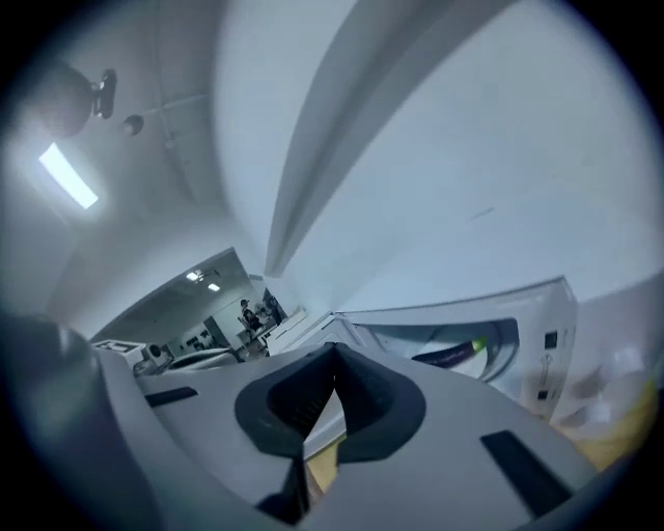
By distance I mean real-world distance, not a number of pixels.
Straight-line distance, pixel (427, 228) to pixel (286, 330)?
around 130.3 centimeters

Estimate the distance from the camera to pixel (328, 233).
around 84.3 centimeters

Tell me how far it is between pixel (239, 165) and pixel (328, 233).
around 81.6 centimeters

